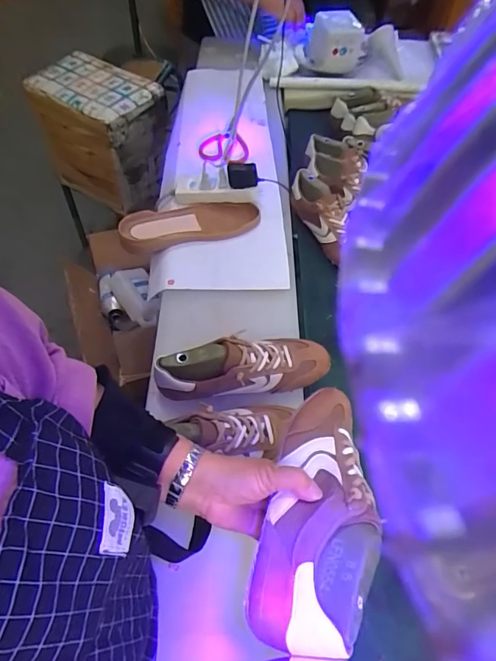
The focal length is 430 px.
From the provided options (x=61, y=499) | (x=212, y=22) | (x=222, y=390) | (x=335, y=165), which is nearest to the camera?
(x=61, y=499)

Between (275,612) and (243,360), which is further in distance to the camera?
(243,360)

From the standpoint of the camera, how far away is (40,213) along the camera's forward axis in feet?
6.729

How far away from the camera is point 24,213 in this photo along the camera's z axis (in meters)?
2.070

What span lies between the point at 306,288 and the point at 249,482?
25.73 inches

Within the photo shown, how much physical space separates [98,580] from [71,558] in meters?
0.032

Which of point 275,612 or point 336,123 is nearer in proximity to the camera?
point 275,612

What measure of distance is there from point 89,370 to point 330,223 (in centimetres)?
61.2

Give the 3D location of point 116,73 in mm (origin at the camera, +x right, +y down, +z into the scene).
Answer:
(-426, -832, 1410)

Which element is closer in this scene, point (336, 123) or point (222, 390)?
point (222, 390)

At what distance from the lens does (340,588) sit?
1.132ft

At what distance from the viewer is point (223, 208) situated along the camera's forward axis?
0.903m

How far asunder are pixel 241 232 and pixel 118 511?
671 mm

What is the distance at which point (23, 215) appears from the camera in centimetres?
206.2

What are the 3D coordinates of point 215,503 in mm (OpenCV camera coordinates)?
(-30, 159, 399)

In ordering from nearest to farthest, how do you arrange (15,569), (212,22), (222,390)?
(15,569) → (222,390) → (212,22)

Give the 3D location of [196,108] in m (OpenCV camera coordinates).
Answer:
(-0.133, -0.577, 1.130)

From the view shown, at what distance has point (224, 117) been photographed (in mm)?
1077

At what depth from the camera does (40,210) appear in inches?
80.78

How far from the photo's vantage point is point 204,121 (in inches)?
43.83

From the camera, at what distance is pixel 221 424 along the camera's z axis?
0.567 m

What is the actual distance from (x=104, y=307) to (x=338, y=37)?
1.033m

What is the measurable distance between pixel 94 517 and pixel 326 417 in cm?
26.1
